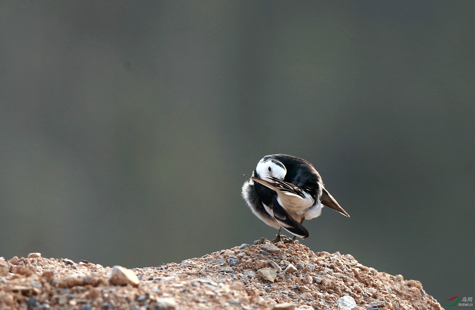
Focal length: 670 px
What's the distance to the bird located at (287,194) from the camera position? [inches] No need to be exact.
26 in

